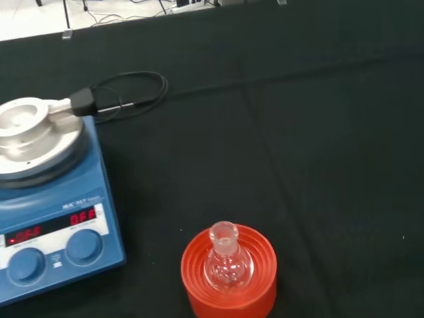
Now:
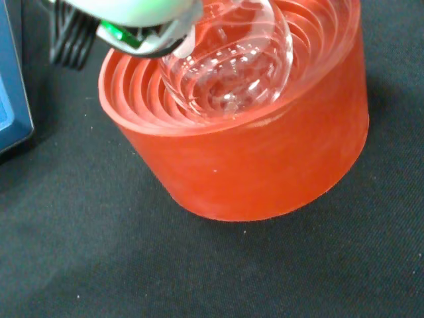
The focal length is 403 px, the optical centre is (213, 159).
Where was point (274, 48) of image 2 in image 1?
[246, 273]
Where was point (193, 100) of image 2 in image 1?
[214, 283]
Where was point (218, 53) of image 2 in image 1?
[226, 270]
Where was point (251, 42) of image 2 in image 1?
[238, 269]
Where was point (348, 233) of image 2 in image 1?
out of view
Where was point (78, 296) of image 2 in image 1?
out of view
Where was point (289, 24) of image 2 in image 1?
[252, 258]
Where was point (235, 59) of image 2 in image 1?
[232, 273]
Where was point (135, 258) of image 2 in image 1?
out of view
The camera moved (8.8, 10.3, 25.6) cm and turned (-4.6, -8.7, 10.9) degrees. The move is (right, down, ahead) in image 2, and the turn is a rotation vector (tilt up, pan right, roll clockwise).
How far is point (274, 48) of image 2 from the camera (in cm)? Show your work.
Match in image 1: (246, 273)
Lens distortion: small
Corrected for the turn = (246, 273) rotated by (4.6, 8.7, -10.9) degrees = (326, 227)
Shift in y = 227 − 48 = 179 px
Pixels from centre = 227 − 159 = 68 px
Depth = (focal length × move down − pixels from centre × move ahead) / shift = (403 × 10.3 − 68 × 25.6) / 179 = (4150.9 − 1740.8) / 179 = 2410.1 / 179 = 13.5 cm
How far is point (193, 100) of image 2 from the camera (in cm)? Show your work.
Match in image 1: (214, 283)
Lens distortion: small
Corrected for the turn = (214, 283) rotated by (4.6, 8.7, -10.9) degrees = (295, 242)
Shift in y = 242 − 100 = 142 px
Pixels from centre = 242 − 159 = 83 px
Depth = (focal length × move down − pixels from centre × move ahead) / shift = (403 × 10.3 − 83 × 25.6) / 142 = (4150.9 − 2124.8) / 142 = 2026.1 / 142 = 14.3 cm
